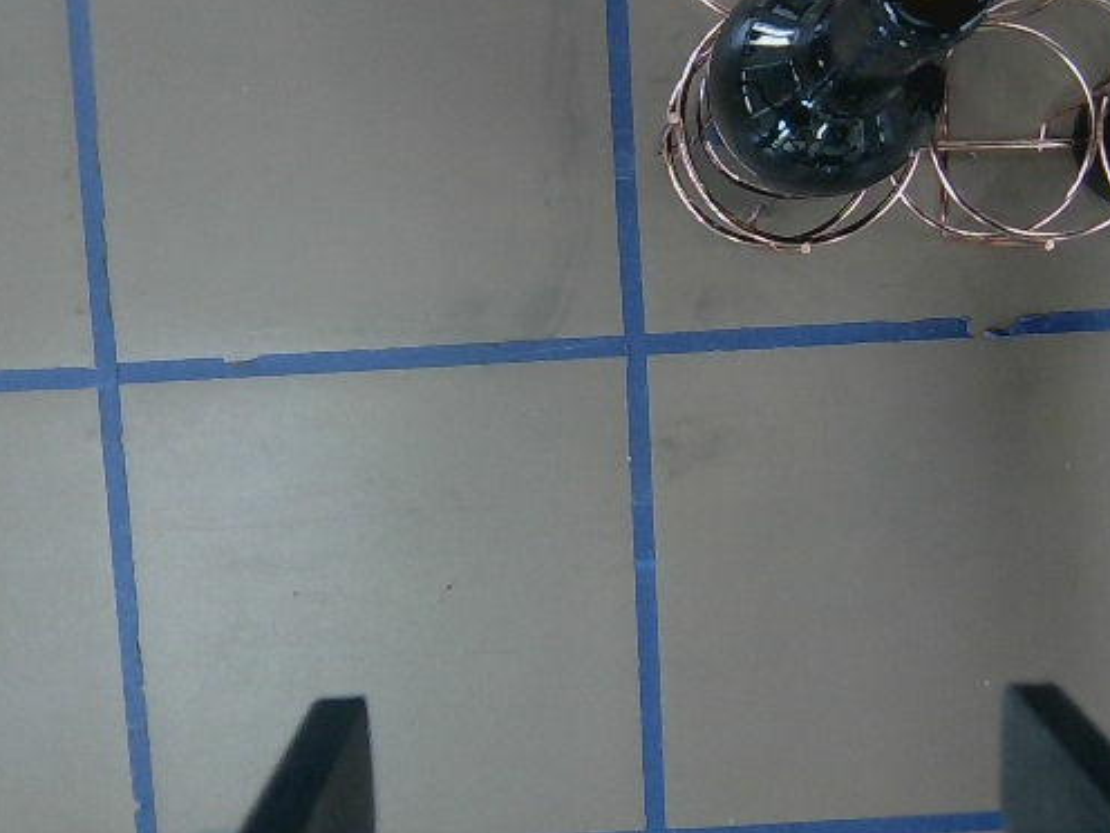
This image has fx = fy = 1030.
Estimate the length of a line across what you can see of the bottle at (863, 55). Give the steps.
True span ≈ 6.6 cm
Edge pixels: (742, 1), (943, 92)
Span in pixels = √((943 − 742)² + (92 − 1)²) = 221 px
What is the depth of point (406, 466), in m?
0.481
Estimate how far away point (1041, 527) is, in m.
0.484
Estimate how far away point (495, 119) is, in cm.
46.9
